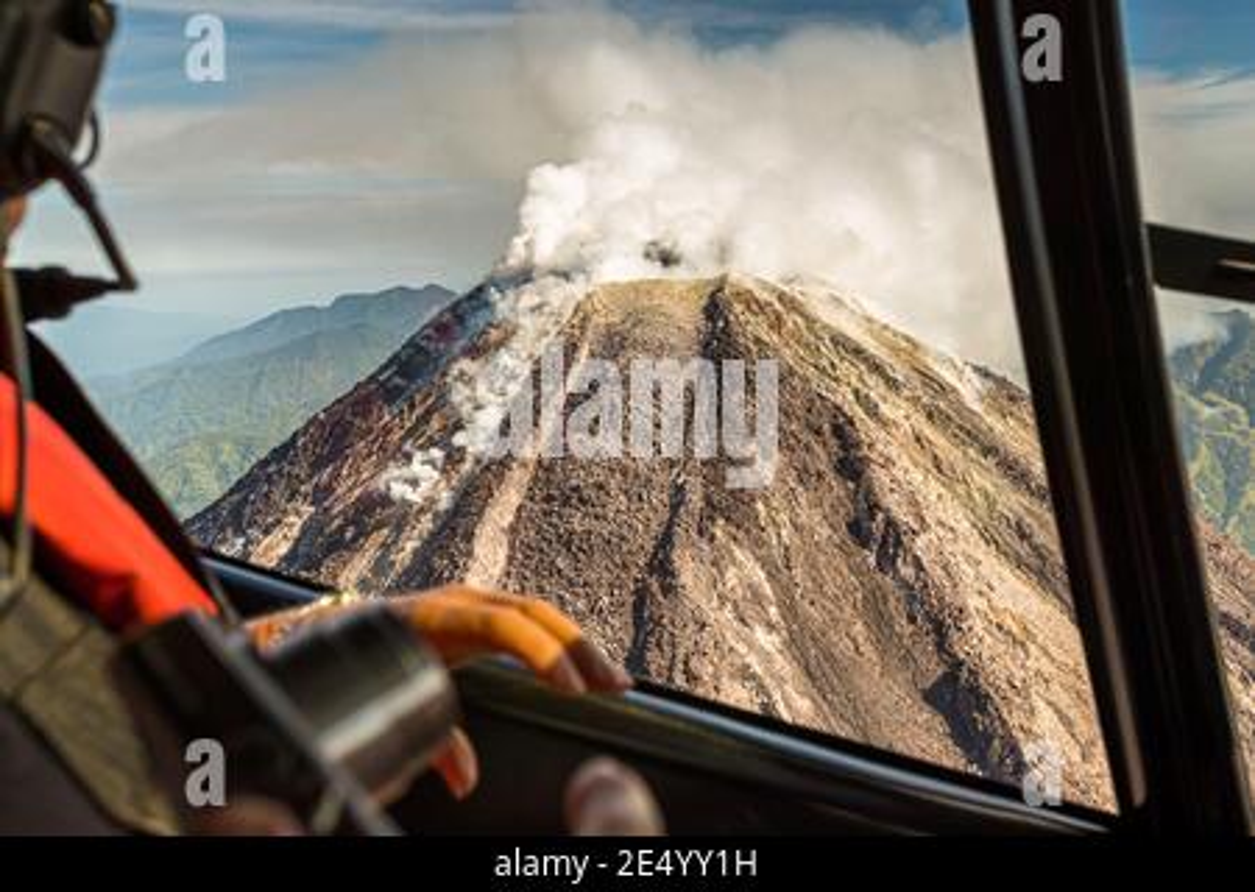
How far back from the lens is the black camera at column 294, row 712? About 1.01 m
Which is the closer of the two, point column 1103, row 249 or the camera lens? The camera lens
How far is point column 988, row 168 from where the picture was taken? About 1.56 m
Between the camera lens at column 369, row 692 and the black camera at column 294, row 712, what's the distance? About 0.06 m
Find the depth of point column 1225, row 263. About 1.57 m
From where this photo was taken, how far away is point column 1130, row 93? About 1.52 m
Distance of point column 1225, row 263 relative to point column 1130, row 93? About 0.14 m
